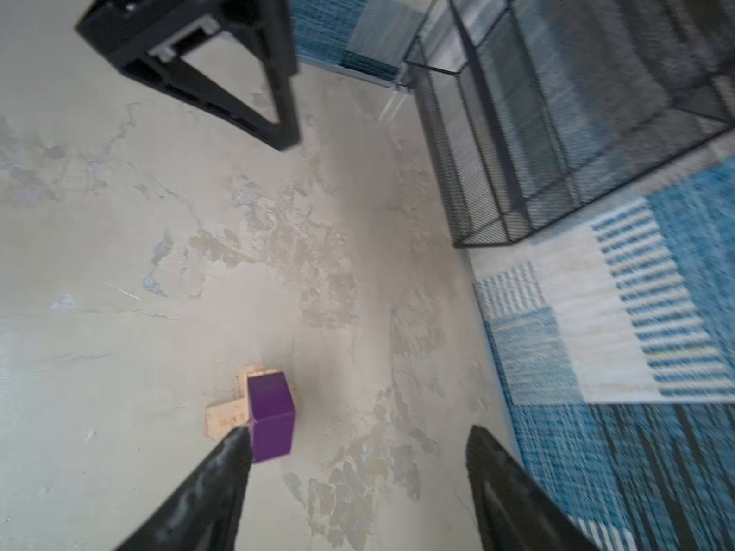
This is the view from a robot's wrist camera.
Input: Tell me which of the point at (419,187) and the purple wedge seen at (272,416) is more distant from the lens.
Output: the point at (419,187)
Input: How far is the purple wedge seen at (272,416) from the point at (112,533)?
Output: 7.3 inches
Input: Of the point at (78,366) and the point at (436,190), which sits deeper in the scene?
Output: the point at (436,190)
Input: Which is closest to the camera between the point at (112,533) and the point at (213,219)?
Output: the point at (112,533)
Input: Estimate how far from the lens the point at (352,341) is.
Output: 16.2 inches
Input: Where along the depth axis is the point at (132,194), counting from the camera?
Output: 13.4 inches
